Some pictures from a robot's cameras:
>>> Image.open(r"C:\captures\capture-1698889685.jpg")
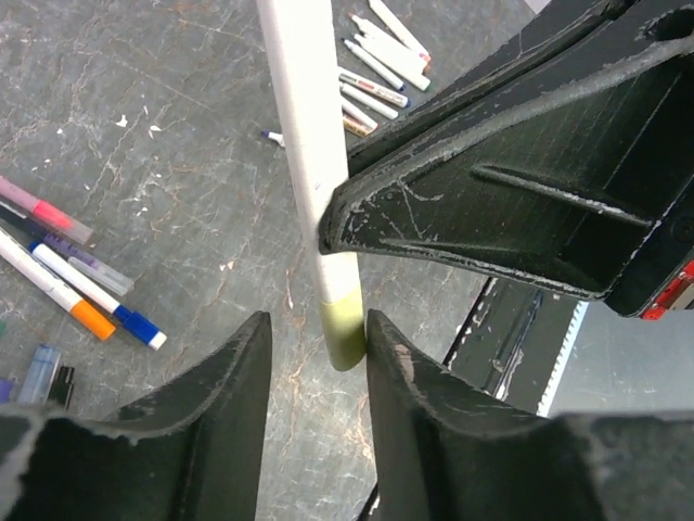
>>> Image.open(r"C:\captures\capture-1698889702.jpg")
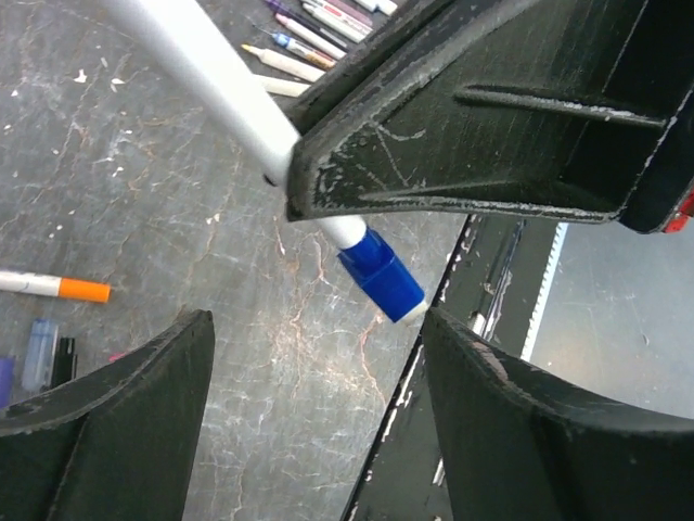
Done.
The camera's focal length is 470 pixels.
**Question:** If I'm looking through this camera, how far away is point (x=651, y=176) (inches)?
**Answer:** 4.3 inches

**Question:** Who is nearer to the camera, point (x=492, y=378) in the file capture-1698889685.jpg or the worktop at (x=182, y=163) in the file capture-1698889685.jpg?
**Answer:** the worktop at (x=182, y=163) in the file capture-1698889685.jpg

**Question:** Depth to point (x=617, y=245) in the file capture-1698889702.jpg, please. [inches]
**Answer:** 24.6 inches

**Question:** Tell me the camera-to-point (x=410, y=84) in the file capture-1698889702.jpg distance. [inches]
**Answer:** 3.3 inches

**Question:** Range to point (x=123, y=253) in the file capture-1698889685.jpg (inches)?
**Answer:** 13.3 inches

